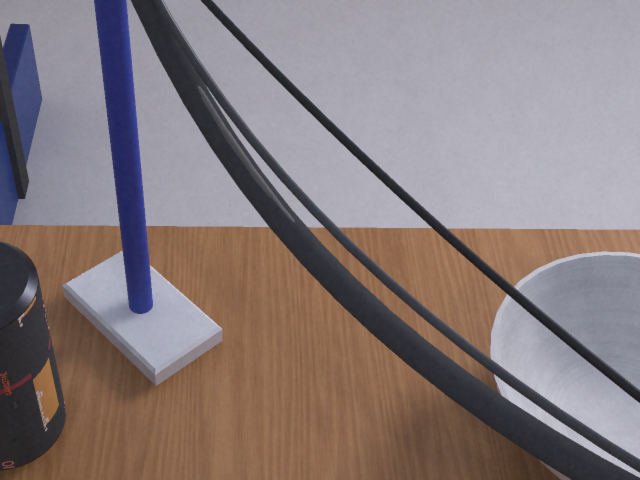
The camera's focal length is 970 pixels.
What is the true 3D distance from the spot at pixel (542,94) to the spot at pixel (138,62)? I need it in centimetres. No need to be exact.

Approximately 100cm

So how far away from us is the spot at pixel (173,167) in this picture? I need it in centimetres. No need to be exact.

Approximately 212cm

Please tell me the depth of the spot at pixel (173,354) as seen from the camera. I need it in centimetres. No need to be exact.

Approximately 58cm

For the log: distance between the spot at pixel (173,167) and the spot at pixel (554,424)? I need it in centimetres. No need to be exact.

Approximately 163cm

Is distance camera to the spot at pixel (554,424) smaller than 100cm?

Yes

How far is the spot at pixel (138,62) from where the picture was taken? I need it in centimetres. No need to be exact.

Approximately 239cm

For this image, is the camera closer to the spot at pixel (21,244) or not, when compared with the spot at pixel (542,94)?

Yes

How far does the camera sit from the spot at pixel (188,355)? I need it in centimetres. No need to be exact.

Approximately 59cm

